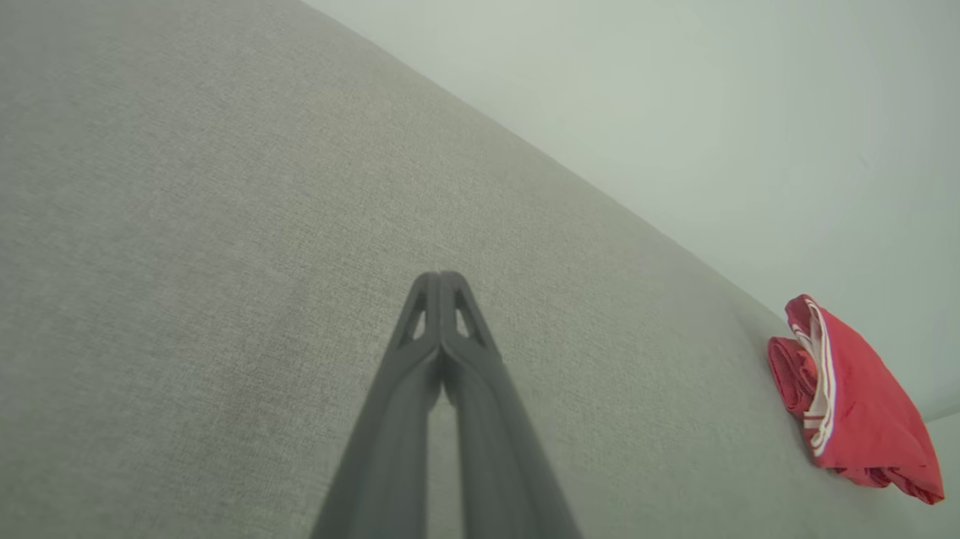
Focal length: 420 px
How long does the red garment @ (841, 392) measure from end to end? [inches] 8.7 inches
